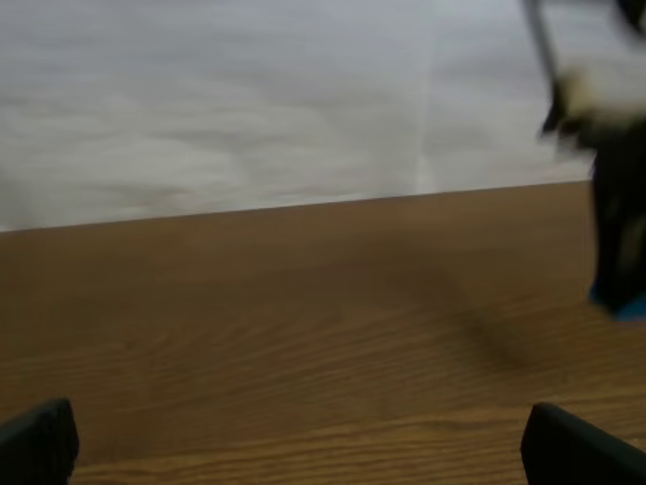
Before grasping the blue cube located at <635, 306>, should you move the gripper right?
(a) No
(b) Yes
-> b
how far do the fingers have to go forward to get to the blue cube located at <635, 306>
(a) 0.17 m
(b) 0.08 m
-> a
